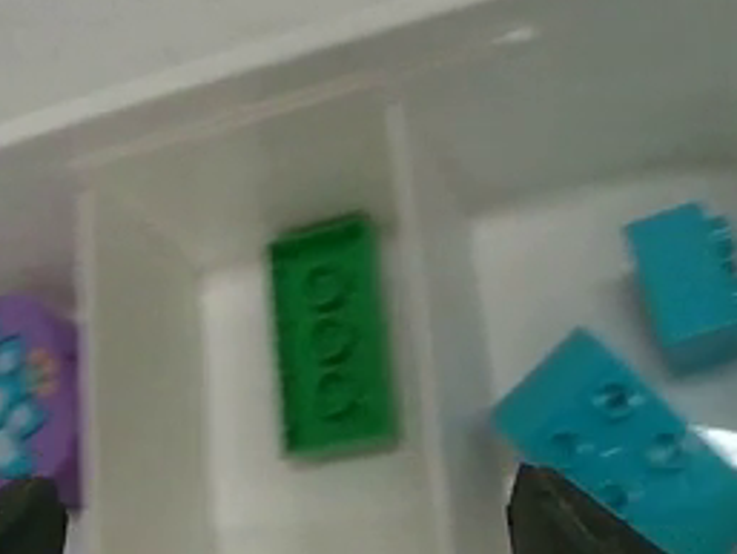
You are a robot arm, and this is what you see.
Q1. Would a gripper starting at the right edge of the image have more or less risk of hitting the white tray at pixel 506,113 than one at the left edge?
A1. More

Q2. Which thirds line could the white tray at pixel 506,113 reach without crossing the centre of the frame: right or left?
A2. Right

